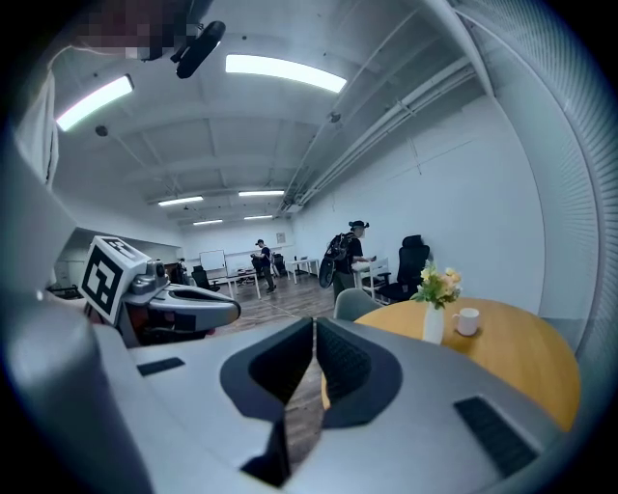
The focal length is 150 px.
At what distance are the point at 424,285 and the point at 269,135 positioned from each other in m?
3.684

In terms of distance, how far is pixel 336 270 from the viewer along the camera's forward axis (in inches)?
82.04

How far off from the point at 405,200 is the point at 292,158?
3059 millimetres

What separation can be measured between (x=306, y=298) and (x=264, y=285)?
2.490m

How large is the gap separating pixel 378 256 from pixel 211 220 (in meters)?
6.129

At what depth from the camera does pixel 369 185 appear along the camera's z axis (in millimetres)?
2721

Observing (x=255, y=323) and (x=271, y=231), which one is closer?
(x=255, y=323)

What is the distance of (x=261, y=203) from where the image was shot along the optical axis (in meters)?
5.717

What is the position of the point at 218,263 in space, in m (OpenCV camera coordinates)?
(-4.188, 0.803, 5.656)

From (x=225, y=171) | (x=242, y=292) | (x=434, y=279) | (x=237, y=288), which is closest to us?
(x=434, y=279)

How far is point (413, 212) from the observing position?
1957mm

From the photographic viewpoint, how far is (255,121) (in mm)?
2221

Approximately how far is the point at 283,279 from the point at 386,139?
5518 millimetres

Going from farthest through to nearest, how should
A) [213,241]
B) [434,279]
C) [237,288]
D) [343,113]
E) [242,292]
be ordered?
[213,241]
[237,288]
[242,292]
[343,113]
[434,279]

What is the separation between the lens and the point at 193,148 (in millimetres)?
2330

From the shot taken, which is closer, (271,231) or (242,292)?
(242,292)

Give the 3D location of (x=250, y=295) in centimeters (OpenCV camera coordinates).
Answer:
(-187.8, 147.5, 393.9)

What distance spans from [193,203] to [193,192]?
888 millimetres

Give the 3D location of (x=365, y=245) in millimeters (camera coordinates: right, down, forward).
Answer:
(1096, 0, 3035)

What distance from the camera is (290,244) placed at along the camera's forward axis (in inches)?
247.32

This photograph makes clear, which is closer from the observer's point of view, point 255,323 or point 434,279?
point 434,279

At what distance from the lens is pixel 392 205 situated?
7.561 ft

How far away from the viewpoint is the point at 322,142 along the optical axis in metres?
2.946
